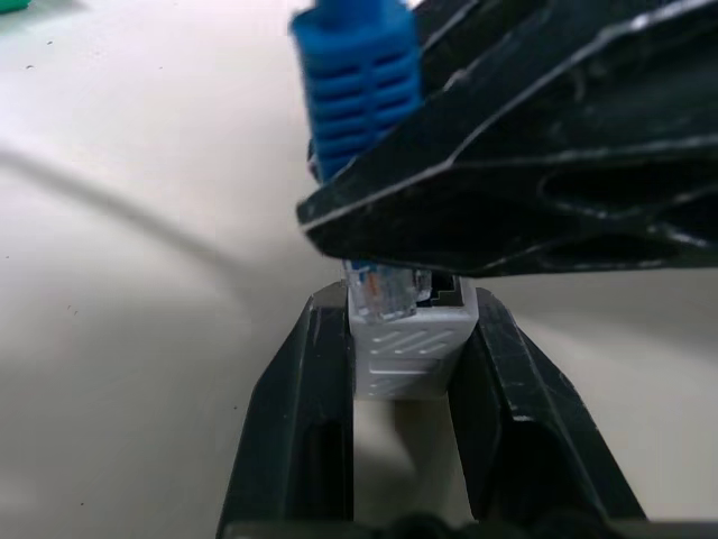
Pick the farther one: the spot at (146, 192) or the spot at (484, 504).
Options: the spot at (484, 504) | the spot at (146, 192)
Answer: the spot at (146, 192)
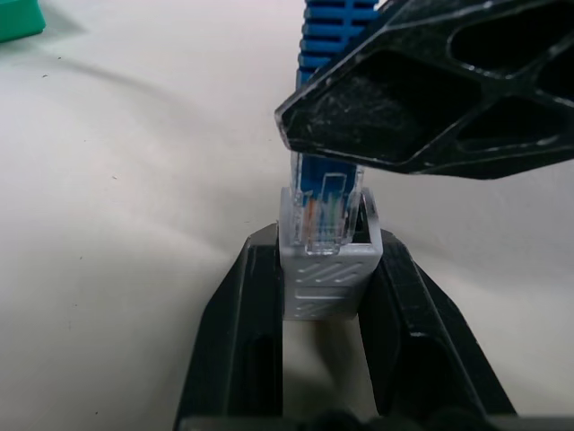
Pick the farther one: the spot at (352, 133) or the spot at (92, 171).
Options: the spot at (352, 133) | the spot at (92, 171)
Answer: the spot at (92, 171)
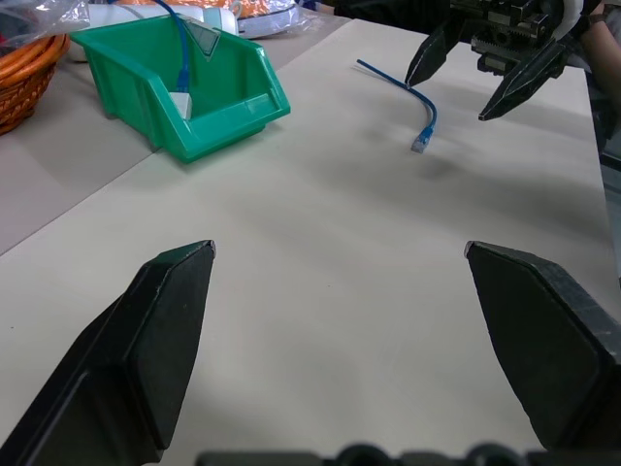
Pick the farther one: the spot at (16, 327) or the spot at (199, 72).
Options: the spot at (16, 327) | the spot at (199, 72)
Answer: the spot at (199, 72)
